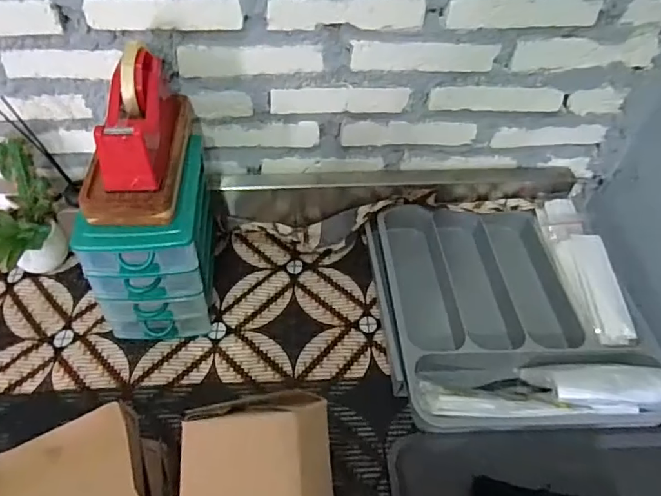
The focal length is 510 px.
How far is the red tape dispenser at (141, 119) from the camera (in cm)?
57.1
